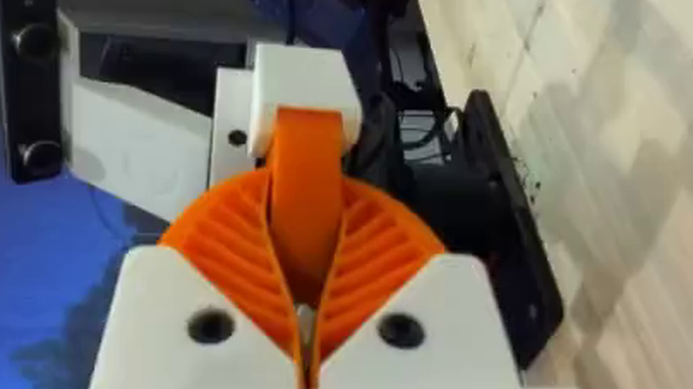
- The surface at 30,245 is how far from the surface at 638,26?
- Somewhere around 2077 millimetres.
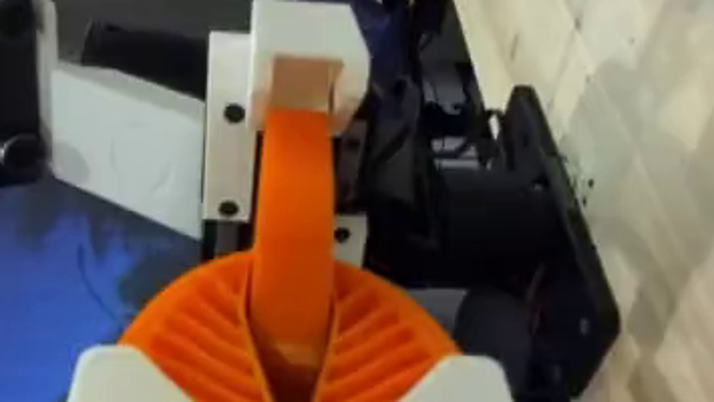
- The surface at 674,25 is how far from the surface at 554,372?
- Somewhere around 183 millimetres.
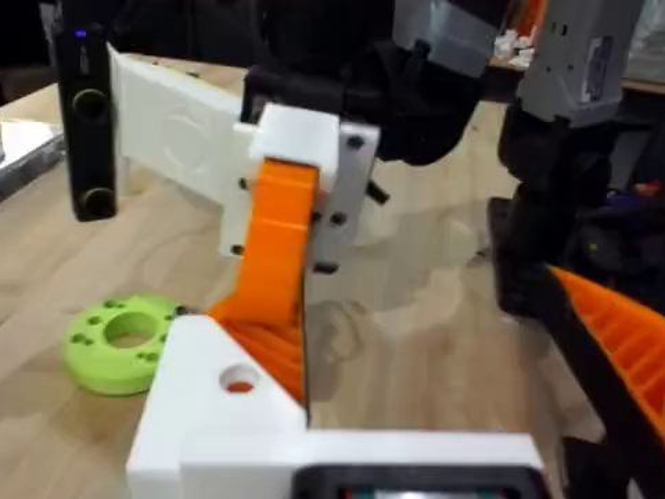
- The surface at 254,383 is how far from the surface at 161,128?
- Somewhere around 202 millimetres.
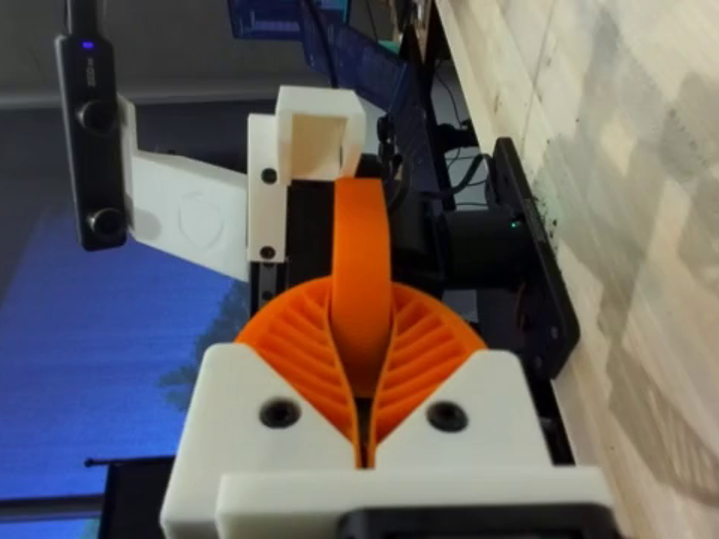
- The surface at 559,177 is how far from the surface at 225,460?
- Somewhere around 324 millimetres.
